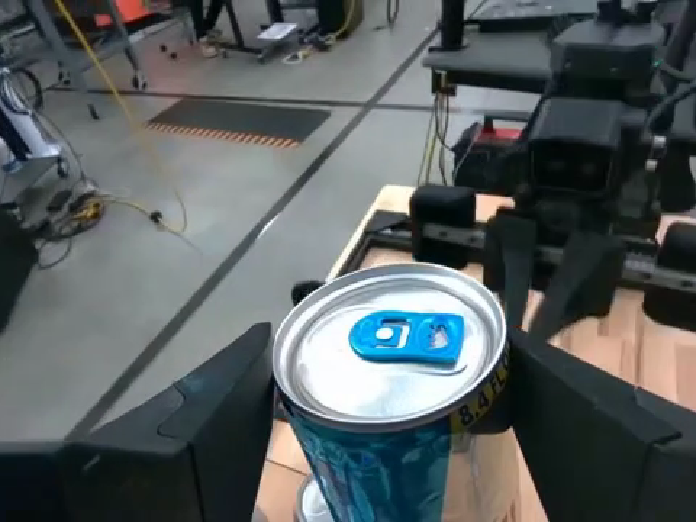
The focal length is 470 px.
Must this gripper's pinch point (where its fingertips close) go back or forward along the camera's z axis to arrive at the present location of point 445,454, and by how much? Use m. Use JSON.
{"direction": "back", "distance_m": 0.020}

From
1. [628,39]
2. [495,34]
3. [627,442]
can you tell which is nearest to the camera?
[627,442]

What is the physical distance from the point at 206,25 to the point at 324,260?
3485 millimetres

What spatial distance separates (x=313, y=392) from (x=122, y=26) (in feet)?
16.39

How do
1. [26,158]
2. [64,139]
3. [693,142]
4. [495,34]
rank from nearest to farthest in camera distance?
[693,142] → [495,34] → [26,158] → [64,139]

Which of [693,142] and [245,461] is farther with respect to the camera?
[693,142]

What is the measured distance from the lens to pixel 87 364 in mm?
1887

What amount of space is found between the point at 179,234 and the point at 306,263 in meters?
0.79

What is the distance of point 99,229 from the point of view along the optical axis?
2.63 metres

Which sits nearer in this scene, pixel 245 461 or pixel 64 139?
pixel 245 461

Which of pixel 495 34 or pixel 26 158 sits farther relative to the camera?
pixel 26 158

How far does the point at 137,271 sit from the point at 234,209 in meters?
0.60

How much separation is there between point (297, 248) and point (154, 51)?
3829mm

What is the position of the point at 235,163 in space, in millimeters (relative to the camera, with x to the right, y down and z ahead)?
(-707, -614, 2952)

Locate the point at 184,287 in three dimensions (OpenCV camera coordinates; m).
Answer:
(-0.751, 0.123, 2.153)

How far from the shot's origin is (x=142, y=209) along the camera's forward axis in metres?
2.72

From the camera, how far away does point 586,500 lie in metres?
0.07

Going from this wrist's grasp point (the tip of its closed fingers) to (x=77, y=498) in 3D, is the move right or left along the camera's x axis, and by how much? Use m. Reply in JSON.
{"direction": "left", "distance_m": 0.031}

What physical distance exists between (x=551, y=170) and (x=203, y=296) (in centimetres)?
199.1

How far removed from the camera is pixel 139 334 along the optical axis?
6.490 feet

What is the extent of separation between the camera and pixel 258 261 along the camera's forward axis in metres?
2.22

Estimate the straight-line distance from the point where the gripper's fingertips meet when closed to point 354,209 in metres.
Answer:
2.33

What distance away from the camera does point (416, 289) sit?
11.0 cm

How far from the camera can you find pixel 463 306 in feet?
0.34

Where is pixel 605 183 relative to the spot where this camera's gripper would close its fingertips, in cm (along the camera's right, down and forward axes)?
(12.9, -6.2, 14.3)

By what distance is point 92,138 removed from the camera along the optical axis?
3557 millimetres

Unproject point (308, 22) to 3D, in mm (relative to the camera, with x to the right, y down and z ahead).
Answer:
(-379, -2257, 4445)
